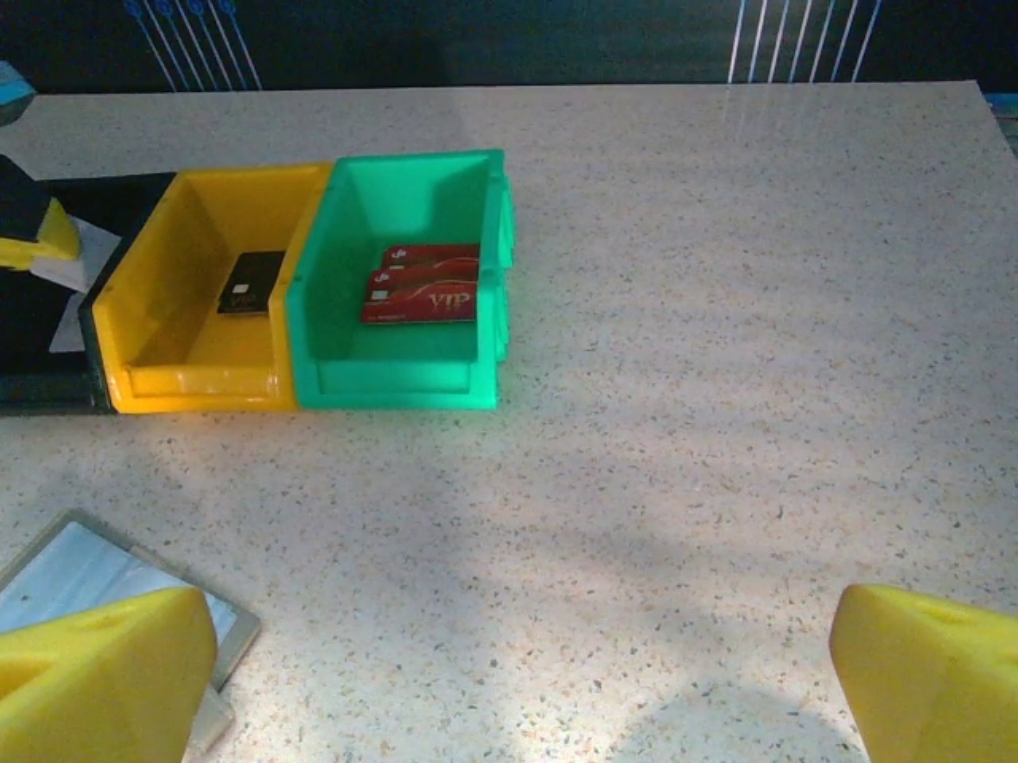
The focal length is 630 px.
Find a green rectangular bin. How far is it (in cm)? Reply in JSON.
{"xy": [384, 202], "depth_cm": 44.9}
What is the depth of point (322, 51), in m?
0.64
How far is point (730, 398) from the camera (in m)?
0.38
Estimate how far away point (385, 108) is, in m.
0.63
